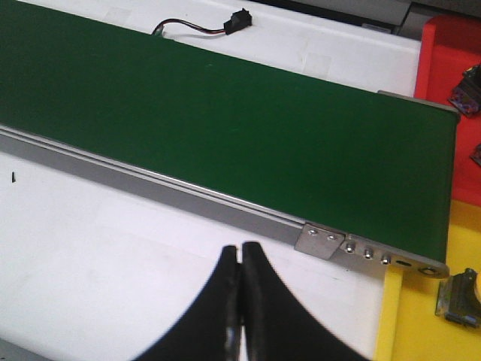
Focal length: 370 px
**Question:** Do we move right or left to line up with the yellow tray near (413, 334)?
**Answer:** The lateral correction needed for the yellow tray near (413, 334) is to the right.

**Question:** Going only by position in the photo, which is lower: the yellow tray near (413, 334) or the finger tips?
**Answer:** The yellow tray near (413, 334) is lower in the photo.

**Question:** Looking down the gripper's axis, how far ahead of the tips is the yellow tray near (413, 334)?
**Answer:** In the pointing direction, the distance still to close between the jaws and the yellow tray near (413, 334) is 0.156 metres.

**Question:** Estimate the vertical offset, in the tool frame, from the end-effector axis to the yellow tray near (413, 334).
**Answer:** Looking through the wrist camera, the vertical separation between the gripper's forward line and the yellow tray near (413, 334) is 0.173 metres down.

